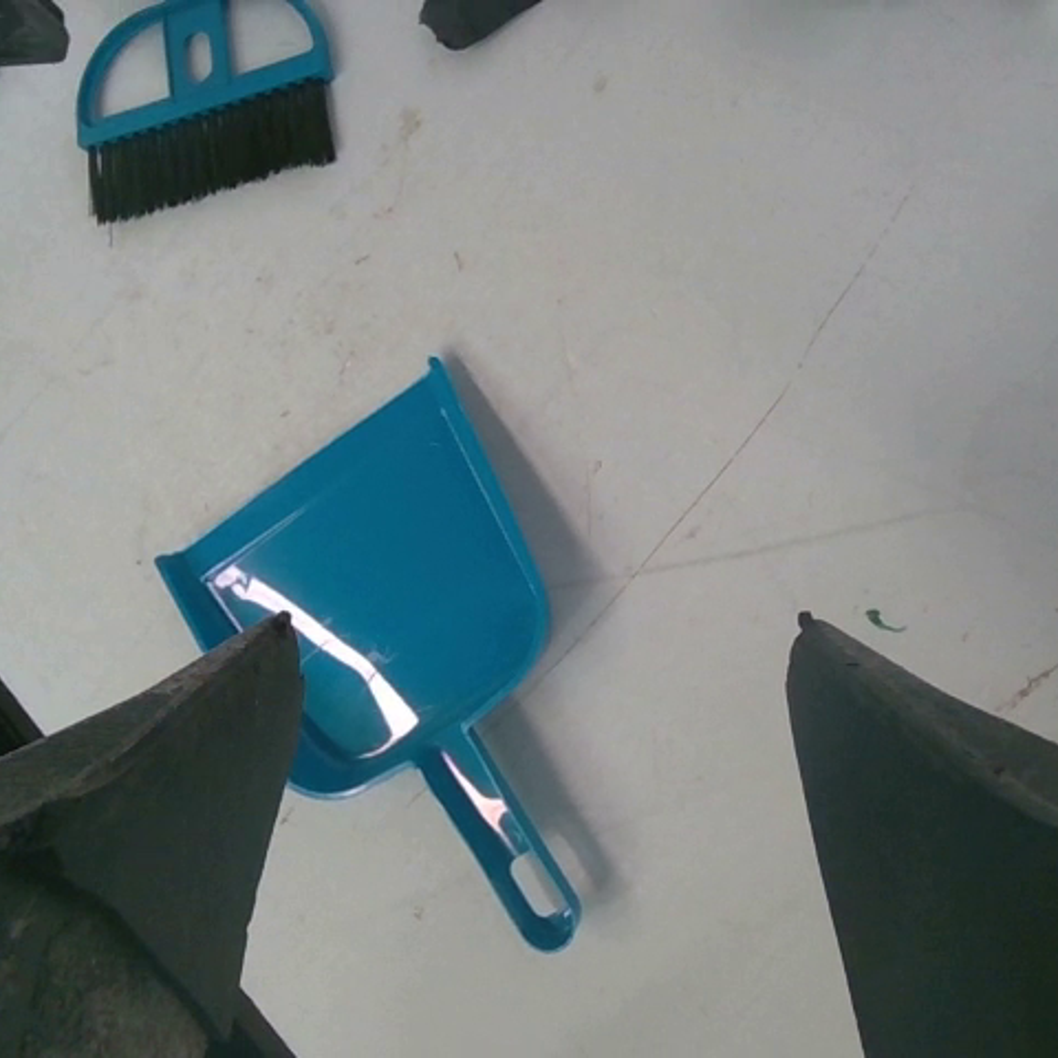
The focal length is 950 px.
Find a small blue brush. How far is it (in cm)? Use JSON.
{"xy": [236, 126], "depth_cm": 35.9}
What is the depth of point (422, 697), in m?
0.328
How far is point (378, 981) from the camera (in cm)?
32.8
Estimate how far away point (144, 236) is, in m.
0.370
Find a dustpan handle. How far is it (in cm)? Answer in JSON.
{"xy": [470, 787], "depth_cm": 31.6}
